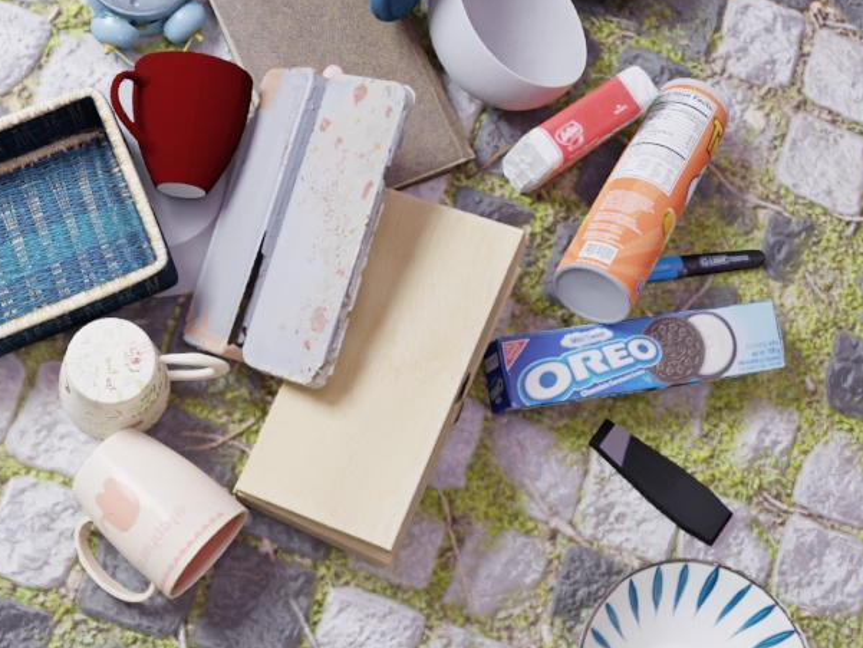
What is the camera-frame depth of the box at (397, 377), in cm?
94.7
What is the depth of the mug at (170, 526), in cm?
92.4
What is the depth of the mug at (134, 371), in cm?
92.8
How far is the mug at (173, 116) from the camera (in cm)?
94.3
